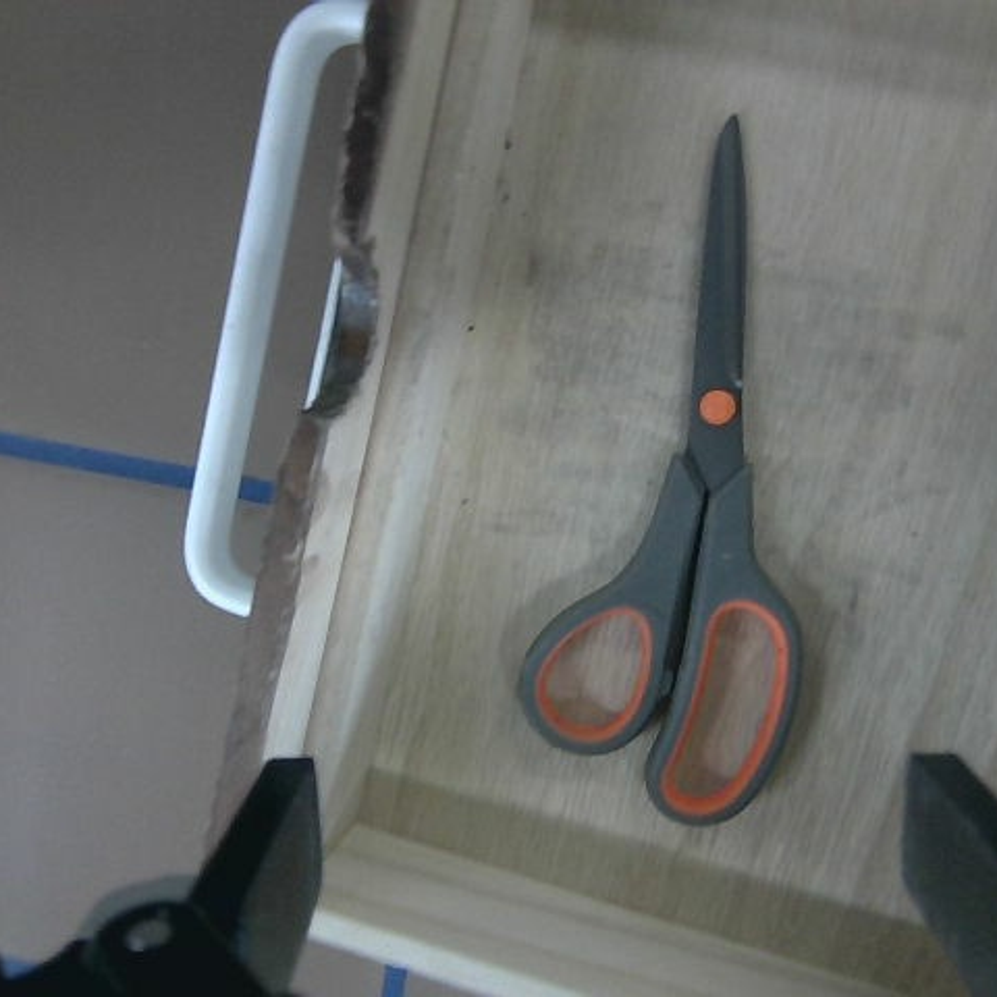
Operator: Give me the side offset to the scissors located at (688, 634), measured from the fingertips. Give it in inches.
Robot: Probably 1.2 inches right.
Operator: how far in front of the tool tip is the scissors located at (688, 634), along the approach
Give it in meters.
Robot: Roughly 0.104 meters.
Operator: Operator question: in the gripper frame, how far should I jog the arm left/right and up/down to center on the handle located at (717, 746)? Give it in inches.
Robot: You'd move 1.6 inches right and 0.9 inches down.
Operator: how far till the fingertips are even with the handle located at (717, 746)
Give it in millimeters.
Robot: Approx. 106 millimeters.
